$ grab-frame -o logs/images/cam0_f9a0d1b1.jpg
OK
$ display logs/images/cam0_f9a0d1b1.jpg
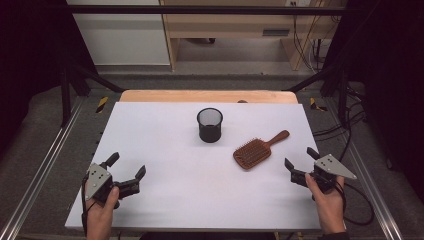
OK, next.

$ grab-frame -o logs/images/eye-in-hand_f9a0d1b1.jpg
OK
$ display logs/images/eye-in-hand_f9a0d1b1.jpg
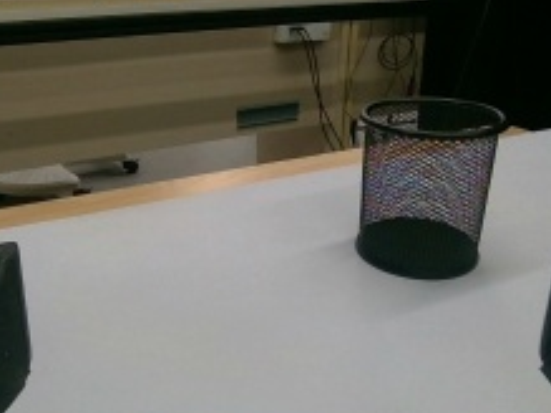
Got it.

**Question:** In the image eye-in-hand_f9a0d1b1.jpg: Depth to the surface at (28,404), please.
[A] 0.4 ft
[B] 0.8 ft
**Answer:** B

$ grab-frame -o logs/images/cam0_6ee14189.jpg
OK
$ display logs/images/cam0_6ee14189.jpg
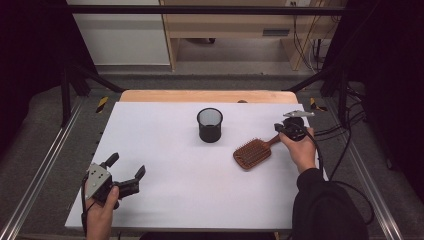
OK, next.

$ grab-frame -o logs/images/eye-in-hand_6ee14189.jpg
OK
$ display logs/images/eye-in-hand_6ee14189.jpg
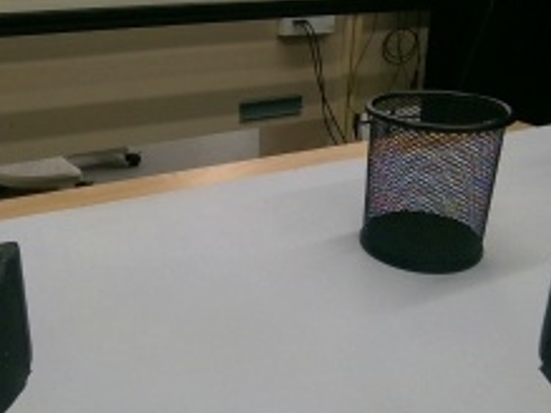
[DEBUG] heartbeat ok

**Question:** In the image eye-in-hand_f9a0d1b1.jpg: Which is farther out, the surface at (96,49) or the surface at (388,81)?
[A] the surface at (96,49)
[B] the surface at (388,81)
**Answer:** B

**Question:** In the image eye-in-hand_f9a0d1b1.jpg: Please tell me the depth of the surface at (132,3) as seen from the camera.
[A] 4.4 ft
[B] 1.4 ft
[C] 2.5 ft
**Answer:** A

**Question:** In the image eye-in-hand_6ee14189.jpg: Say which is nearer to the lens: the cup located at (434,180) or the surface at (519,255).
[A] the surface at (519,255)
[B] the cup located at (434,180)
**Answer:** B

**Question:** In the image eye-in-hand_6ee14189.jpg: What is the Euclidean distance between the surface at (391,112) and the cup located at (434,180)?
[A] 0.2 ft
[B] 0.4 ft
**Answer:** A

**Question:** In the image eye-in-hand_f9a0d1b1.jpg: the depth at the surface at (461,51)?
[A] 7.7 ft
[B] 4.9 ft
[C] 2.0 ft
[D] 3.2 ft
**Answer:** B

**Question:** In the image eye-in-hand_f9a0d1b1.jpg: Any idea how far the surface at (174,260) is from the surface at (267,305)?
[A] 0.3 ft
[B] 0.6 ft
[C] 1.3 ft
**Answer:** A

